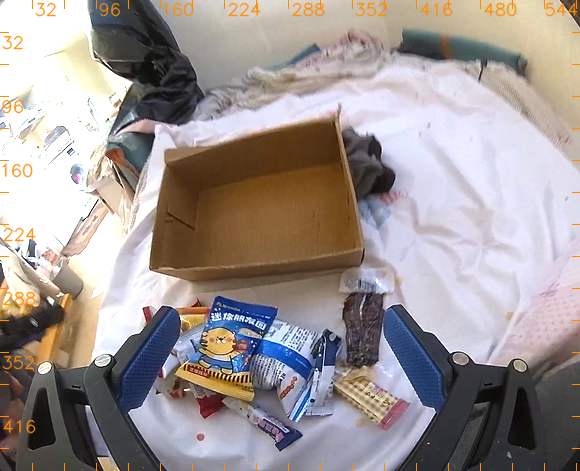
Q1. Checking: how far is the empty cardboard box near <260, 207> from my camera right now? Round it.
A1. 40 centimetres.

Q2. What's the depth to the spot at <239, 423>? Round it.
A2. 21 centimetres.

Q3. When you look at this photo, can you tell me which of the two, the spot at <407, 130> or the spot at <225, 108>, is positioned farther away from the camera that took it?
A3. The spot at <225, 108>.

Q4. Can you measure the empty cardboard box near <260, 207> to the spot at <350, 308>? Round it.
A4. 22 centimetres.

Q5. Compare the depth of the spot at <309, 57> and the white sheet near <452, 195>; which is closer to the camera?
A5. The white sheet near <452, 195>.

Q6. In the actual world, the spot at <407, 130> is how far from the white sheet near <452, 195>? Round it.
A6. 23 centimetres.

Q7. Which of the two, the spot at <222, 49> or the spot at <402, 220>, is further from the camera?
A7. The spot at <222, 49>.

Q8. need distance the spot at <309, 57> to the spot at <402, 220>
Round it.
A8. 152 centimetres.

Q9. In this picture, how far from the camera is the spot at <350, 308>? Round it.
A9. 27 centimetres.

